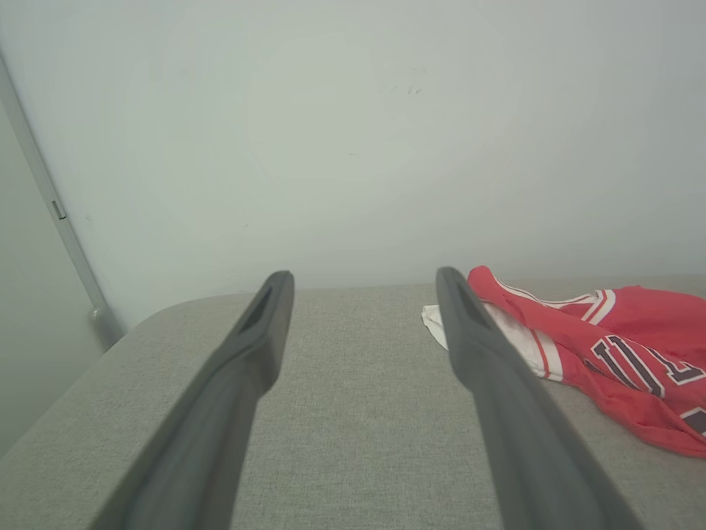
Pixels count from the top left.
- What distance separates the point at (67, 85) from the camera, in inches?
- The depth is 23.3 inches.
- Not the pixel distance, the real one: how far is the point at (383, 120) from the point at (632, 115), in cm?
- That's roughly 39.9 centimeters.
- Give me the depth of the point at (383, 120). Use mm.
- Maybe 569 millimeters.
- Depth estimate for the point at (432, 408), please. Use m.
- 0.295 meters.
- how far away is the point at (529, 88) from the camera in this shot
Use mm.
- The point at (529, 88) sits about 526 millimeters away.
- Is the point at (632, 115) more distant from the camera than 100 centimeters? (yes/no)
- no
